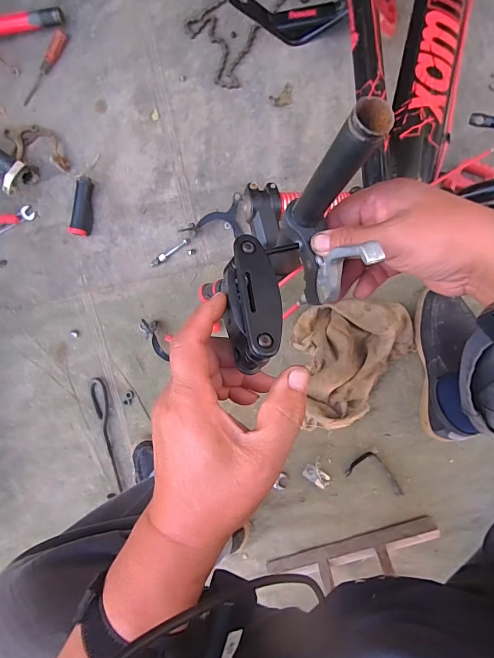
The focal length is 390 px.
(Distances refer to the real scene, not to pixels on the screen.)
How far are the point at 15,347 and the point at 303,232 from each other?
0.685m

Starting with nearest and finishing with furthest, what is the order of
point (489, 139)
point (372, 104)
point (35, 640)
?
point (372, 104) → point (35, 640) → point (489, 139)

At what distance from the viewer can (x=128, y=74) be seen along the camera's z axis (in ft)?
2.257

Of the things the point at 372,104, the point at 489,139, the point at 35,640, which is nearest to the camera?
the point at 372,104

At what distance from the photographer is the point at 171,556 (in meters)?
0.225

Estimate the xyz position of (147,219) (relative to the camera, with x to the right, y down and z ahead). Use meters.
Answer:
(-0.184, -0.202, 0.715)

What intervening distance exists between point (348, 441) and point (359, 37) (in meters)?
0.624

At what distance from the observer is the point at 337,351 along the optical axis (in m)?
0.661

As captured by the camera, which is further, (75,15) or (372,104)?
(75,15)

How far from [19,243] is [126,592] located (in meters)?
0.697

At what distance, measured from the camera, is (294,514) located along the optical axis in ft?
2.396

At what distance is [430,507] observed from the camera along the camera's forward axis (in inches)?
27.77

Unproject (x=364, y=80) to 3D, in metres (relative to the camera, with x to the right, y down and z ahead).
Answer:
(0.152, -0.320, 0.499)

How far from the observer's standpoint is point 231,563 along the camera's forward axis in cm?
74.2

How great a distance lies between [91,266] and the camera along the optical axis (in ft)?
2.396

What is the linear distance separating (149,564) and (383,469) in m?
0.581

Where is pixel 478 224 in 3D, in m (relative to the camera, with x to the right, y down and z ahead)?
(0.142, -0.064, 0.237)

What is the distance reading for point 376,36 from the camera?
49.4 centimetres

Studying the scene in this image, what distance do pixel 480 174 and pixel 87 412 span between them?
828mm

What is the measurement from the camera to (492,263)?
237mm

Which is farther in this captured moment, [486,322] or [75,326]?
[75,326]

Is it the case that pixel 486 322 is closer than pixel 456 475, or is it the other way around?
pixel 486 322

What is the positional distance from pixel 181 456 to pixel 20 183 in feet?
2.212
